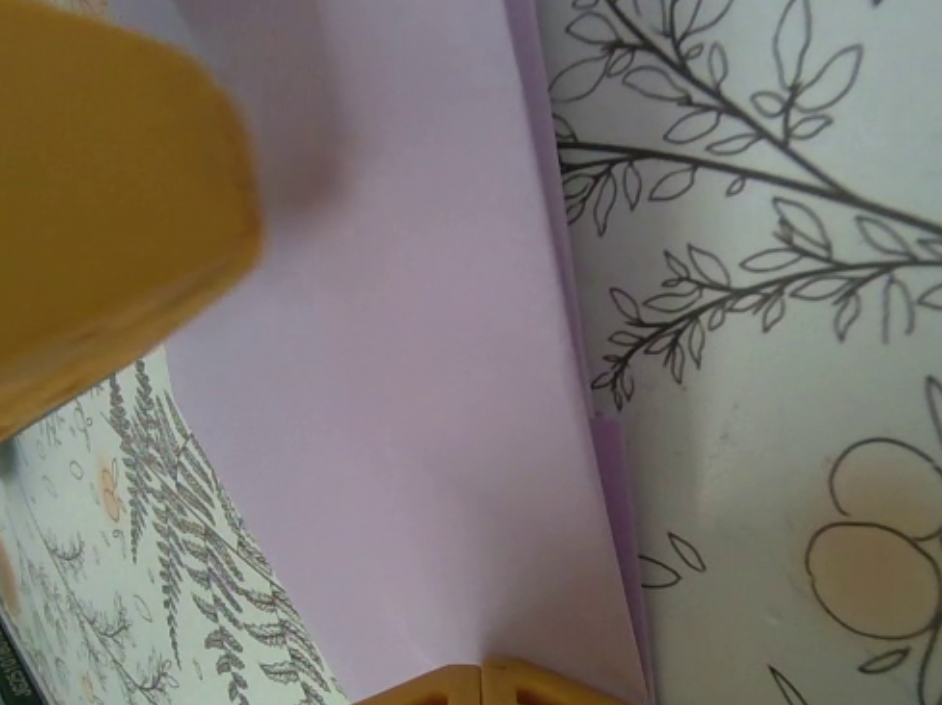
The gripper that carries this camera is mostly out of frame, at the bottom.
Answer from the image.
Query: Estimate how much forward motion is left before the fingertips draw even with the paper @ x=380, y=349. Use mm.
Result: ~21mm.
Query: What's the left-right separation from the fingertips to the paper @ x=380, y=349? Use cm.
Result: 1.3cm to the left.
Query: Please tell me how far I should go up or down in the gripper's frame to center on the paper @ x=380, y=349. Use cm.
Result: 3.8cm up.
